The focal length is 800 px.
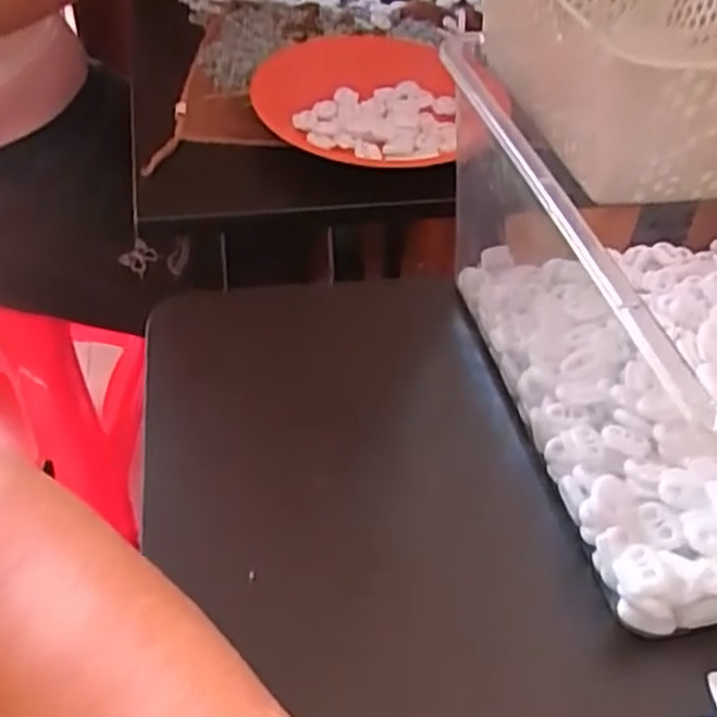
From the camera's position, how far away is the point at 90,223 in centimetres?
81.4

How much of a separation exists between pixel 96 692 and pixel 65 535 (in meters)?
0.063

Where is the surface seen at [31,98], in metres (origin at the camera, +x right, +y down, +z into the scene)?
(-0.337, -0.268, 0.833)

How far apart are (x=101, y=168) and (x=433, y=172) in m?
0.405

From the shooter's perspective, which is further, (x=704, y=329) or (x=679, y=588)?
(x=704, y=329)

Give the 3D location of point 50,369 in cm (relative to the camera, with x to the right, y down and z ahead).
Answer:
(-37.6, 1.3, 98.7)

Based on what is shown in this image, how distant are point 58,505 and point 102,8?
25.51 inches

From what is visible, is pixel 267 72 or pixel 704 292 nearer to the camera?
pixel 704 292

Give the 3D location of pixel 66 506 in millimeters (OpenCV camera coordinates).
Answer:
(-109, 55, 302)

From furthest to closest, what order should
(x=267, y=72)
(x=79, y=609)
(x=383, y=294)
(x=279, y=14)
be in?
1. (x=279, y=14)
2. (x=267, y=72)
3. (x=383, y=294)
4. (x=79, y=609)

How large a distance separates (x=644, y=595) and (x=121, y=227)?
65.1 centimetres

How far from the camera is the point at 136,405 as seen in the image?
4.641ft

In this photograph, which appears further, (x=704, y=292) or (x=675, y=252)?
(x=675, y=252)

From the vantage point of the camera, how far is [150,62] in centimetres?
79.9

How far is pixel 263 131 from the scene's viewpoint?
573 millimetres

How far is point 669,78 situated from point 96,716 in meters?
0.473

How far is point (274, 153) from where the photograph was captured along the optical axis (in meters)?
0.571

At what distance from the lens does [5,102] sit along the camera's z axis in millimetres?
833

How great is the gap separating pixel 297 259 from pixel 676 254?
268mm

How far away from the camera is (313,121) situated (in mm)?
601

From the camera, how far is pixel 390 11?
0.790 m

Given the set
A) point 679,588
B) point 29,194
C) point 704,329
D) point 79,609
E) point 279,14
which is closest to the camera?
point 79,609

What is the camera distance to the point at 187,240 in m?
0.809
